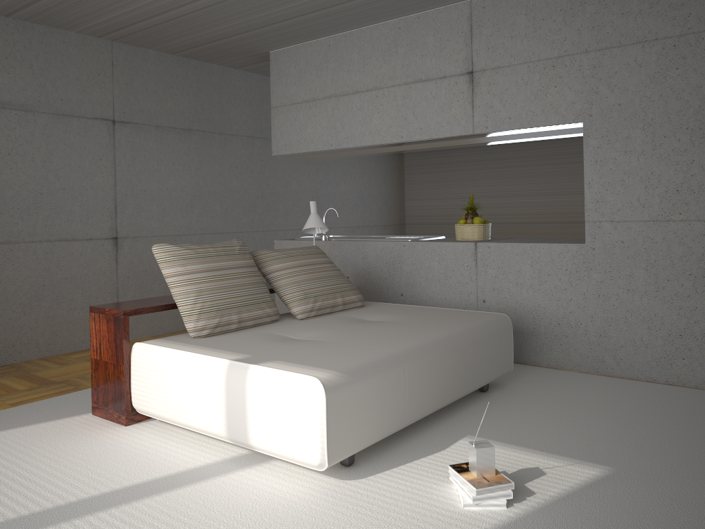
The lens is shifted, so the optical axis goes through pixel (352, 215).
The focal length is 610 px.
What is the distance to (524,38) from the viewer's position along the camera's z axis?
16.6ft

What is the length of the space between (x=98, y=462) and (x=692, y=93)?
446 centimetres

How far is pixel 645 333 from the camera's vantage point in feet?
14.8

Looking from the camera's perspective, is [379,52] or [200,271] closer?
[200,271]

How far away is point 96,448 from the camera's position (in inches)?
135

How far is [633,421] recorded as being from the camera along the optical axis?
365 cm

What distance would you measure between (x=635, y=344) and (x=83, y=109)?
5431mm

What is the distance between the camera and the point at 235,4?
533 centimetres

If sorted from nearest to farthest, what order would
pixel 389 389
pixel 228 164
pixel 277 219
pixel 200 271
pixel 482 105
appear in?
pixel 389 389, pixel 200 271, pixel 482 105, pixel 228 164, pixel 277 219

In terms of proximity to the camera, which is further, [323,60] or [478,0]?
[323,60]

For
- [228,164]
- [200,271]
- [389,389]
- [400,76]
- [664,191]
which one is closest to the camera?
[389,389]

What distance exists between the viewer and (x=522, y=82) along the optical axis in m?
5.06

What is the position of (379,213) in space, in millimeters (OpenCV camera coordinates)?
(437, -32, 10037)

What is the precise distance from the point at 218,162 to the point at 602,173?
449cm

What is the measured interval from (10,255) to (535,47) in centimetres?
494

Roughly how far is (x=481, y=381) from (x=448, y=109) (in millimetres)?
2505

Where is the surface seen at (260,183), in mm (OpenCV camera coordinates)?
(-1201, -421, 7954)

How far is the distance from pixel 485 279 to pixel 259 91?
4.19m

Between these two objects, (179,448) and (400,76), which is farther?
(400,76)

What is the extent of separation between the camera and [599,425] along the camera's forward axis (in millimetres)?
3607

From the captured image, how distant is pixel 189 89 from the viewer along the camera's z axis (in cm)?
709

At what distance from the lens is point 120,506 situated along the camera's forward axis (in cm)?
272

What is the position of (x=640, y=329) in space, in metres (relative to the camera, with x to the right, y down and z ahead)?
(2.14, 0.85, 4.53)
